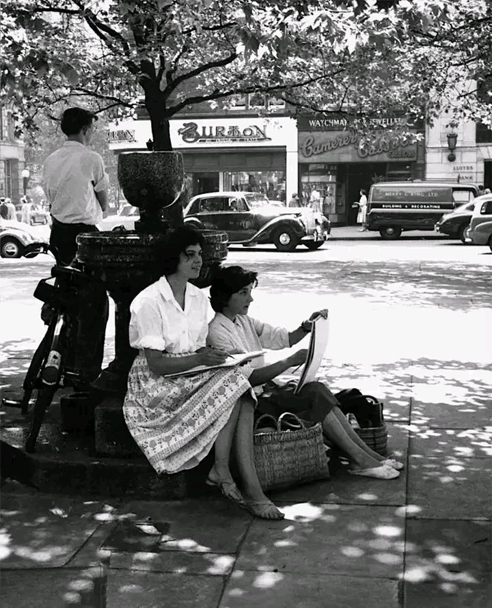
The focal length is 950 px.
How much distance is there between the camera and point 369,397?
5.86m

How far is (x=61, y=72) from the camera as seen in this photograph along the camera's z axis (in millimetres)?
8281

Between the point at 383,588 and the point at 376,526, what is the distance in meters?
0.72

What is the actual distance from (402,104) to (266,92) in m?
3.44

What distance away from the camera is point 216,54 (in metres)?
19.1

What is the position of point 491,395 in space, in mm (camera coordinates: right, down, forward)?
(1938, 719, 7469)

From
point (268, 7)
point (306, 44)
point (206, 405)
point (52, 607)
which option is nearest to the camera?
point (52, 607)

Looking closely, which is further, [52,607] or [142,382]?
[142,382]

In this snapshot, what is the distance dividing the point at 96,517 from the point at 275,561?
1070 millimetres

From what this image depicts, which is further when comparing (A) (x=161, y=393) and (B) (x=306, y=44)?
(B) (x=306, y=44)

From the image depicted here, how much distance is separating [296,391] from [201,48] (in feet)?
44.1

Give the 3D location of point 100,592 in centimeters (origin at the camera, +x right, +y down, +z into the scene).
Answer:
(-59, 117, 382)

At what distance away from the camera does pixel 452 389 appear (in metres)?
7.70

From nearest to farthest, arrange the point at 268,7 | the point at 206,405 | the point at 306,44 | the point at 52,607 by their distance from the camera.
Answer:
the point at 52,607, the point at 206,405, the point at 268,7, the point at 306,44

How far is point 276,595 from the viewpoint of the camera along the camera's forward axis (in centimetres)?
377

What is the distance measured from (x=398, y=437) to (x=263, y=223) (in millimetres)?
21602

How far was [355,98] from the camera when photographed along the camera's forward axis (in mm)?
20094

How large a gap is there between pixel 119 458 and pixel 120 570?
1277 millimetres

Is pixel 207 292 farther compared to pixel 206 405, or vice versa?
pixel 207 292

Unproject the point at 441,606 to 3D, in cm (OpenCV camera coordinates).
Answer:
(76, 117, 366)

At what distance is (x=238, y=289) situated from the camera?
5.42 m

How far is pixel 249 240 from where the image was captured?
2761cm

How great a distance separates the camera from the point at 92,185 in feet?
22.8
